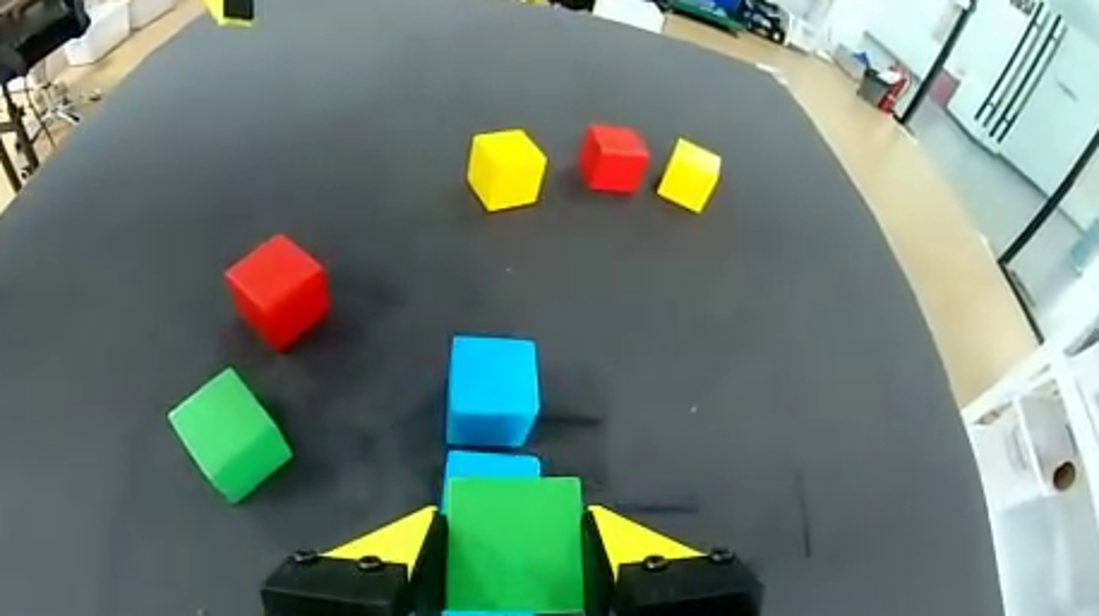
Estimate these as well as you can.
Q: If I'm looking through this camera, how far away is the blue cubes at column 495, row 387 in millimetres? Tell me briefly.
A: Its depth is about 172 mm.
Q: Which is farther from the spot the photo was taken from, the green cube at column 512, row 540 or the red cube at column 613, row 159? Tell me briefly.
A: The red cube sits farther back.
Q: Would a 80 mm slot accommodate the red cube at column 613, row 159 widthwise?
A: Yes
